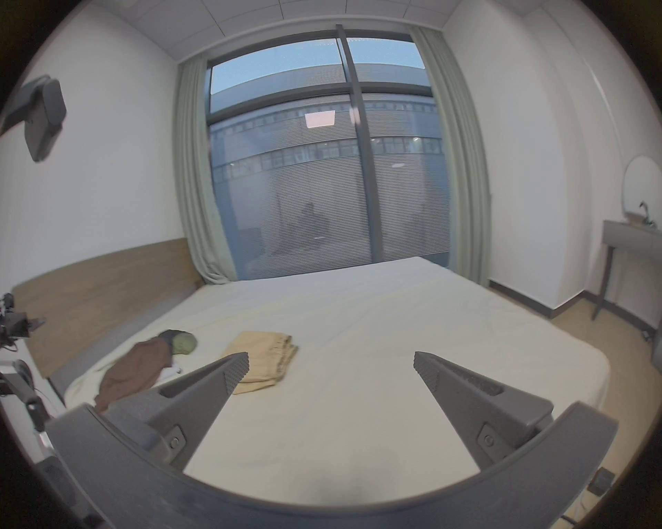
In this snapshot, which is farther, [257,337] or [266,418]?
[257,337]

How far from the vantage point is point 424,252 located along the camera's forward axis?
1.476 meters

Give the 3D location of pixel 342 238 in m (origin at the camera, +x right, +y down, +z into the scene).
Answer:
(0.113, -0.234, 1.580)

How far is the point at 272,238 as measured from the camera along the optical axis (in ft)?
5.066

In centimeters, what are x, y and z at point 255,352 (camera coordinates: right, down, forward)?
(-24.8, 29.0, 53.5)

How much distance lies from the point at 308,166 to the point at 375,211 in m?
0.685

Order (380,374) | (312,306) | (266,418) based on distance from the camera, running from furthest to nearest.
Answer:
(312,306)
(380,374)
(266,418)

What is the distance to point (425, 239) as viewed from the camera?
1.458m

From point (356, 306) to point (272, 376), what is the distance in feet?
1.579

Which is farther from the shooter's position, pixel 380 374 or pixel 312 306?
pixel 312 306

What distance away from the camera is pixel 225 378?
0.217 feet

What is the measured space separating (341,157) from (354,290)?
3.788 feet

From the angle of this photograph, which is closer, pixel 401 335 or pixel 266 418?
pixel 266 418

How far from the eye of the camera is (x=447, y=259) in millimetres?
1479

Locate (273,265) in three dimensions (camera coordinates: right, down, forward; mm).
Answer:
(-520, -1, 1596)

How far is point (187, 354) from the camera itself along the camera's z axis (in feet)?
1.800

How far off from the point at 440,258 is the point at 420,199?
55.7 centimetres

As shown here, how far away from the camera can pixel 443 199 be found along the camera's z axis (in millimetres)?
1387

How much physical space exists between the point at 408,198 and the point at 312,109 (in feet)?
3.844

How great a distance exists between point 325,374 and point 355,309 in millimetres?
366

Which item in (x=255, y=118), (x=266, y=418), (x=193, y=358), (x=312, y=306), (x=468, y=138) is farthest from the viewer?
(x=255, y=118)

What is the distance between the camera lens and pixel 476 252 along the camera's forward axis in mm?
1328

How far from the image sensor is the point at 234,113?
3.999 ft
